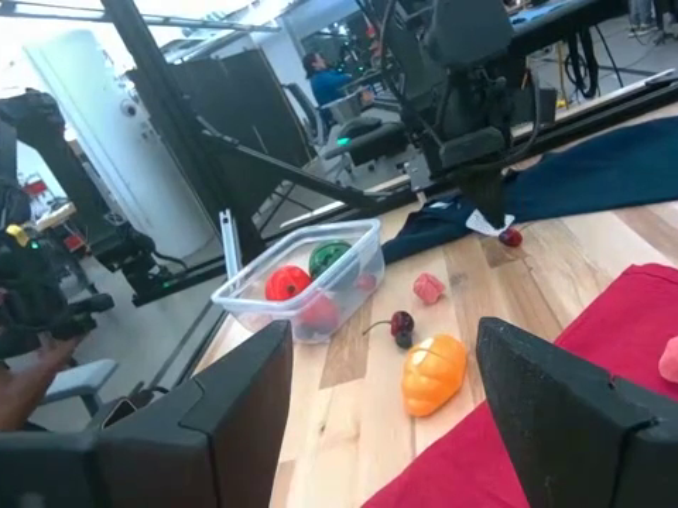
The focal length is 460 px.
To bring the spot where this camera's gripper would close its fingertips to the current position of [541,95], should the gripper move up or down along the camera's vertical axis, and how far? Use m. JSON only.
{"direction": "up", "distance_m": 0.173}

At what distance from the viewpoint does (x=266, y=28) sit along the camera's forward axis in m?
4.102

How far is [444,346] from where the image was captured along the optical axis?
0.357 metres

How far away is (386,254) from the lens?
0.589 m

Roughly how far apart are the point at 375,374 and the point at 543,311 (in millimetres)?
150

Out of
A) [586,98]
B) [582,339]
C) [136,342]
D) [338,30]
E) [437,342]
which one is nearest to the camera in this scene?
[582,339]

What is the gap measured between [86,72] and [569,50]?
13.926ft

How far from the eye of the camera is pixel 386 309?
0.490 meters

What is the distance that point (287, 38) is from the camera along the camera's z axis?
413.4 cm

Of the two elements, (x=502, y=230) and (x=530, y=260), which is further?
(x=502, y=230)

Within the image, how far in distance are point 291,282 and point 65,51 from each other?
15.232ft

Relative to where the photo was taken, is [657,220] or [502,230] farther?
[502,230]

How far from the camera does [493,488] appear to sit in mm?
258

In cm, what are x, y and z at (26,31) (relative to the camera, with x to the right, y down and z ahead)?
(-265.0, -188.4, 389.9)

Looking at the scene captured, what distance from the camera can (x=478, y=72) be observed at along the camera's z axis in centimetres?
43.5

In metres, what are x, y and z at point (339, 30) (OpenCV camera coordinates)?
(0.007, -1.974, 4.068)

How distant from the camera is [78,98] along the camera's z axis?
163.13 inches

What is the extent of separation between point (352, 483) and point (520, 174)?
481 mm

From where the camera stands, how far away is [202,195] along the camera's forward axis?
797mm

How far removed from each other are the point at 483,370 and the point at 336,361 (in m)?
0.351

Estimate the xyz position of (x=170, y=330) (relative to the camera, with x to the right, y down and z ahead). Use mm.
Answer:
(-1200, 548, 3284)

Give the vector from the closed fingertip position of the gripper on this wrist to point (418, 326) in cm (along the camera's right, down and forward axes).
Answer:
(6.4, 5.0, 32.8)

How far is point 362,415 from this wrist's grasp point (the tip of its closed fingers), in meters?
0.275

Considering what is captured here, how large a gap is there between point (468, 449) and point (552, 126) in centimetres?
60.6

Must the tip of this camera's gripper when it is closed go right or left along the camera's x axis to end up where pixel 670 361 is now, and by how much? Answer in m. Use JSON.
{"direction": "right", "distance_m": 0.181}

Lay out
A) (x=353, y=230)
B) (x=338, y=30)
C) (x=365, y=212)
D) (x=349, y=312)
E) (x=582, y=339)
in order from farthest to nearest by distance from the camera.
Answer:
(x=338, y=30) > (x=365, y=212) > (x=353, y=230) > (x=349, y=312) > (x=582, y=339)

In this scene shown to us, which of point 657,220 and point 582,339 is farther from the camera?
point 657,220
